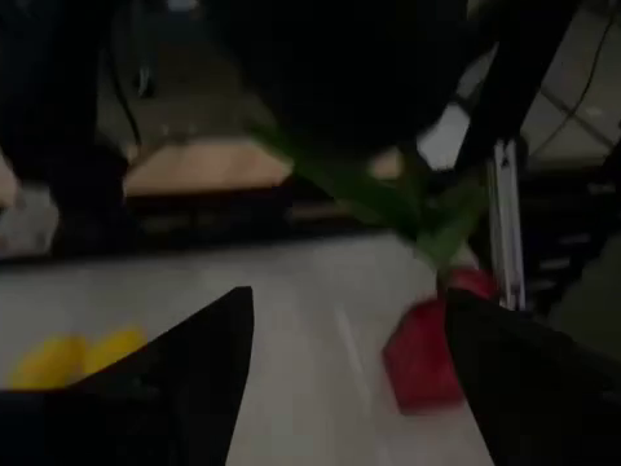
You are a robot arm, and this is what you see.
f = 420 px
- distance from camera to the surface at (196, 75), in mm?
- 2433 millimeters
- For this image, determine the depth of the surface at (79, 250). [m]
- 0.364 meters
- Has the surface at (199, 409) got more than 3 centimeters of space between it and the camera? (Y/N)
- Y
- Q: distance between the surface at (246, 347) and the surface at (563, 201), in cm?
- 46.1 centimeters
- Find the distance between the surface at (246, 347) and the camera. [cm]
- 9.8 centimeters
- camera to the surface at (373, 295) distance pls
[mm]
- 366 millimeters
